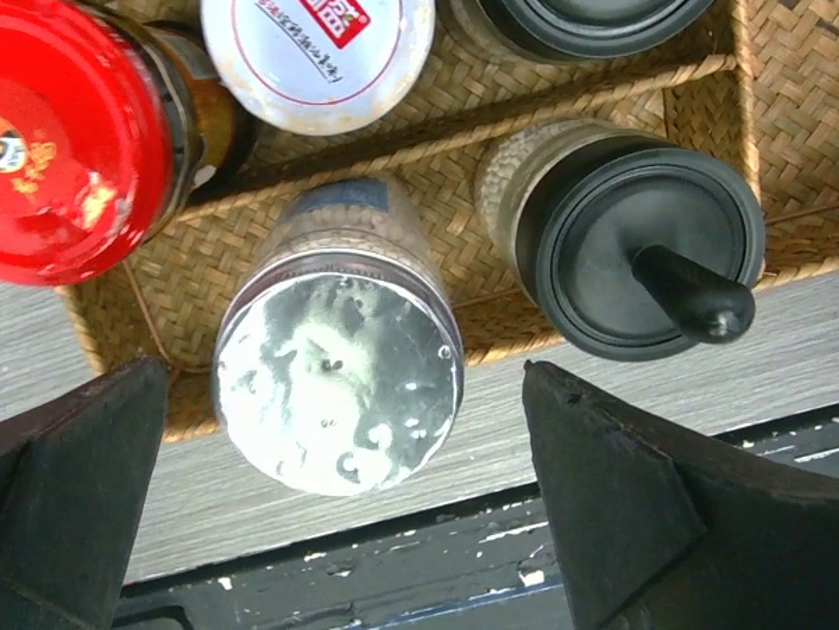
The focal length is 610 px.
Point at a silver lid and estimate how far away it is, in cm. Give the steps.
Pixel: (337, 386)
Edge pixels: (218, 351), (460, 399)
Size in the image = √((460 - 218)² + (399 - 351)²) = 247 px
Actual size ≈ 5.4 cm
Distance from the camera = focal length · actual size / size in the image = 610 · 5.4 / 247 = 13.3 cm
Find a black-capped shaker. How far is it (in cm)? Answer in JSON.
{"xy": [641, 246], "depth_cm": 15.9}
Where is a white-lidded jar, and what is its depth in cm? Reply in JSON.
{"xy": [317, 23], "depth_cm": 15.6}
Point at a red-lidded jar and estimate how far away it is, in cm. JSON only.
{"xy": [20, 127], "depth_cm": 12.8}
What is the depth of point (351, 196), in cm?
18.5
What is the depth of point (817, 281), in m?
0.28
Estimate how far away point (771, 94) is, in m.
0.25
